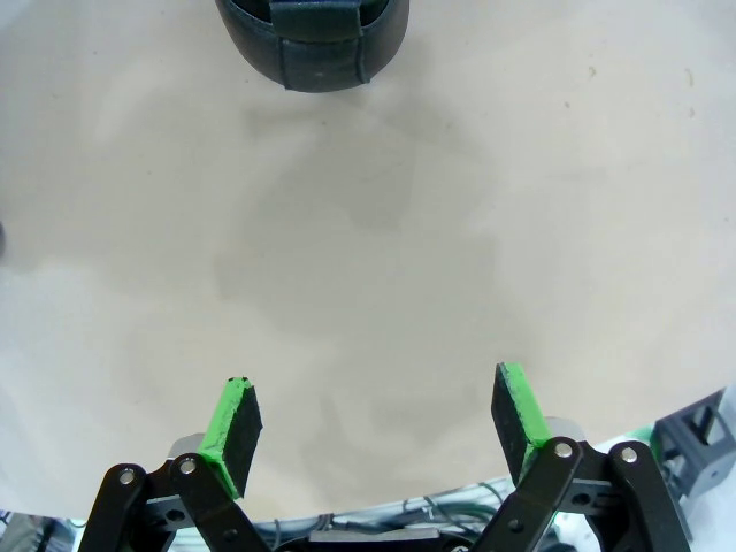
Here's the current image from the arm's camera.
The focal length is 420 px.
How far from the camera would you say pixel (286, 262) is? Report lengths in inches.
about 8.9 inches

Looking at this photo, is pixel (288, 503) or pixel (301, 247) farther from where the picture was taken?
pixel (288, 503)

Pixel (391, 205) is how far from the camera? Report lengths in inches.
about 8.4 inches

Which has the lower depth value, pixel (473, 177) or pixel (343, 59)?
pixel (343, 59)

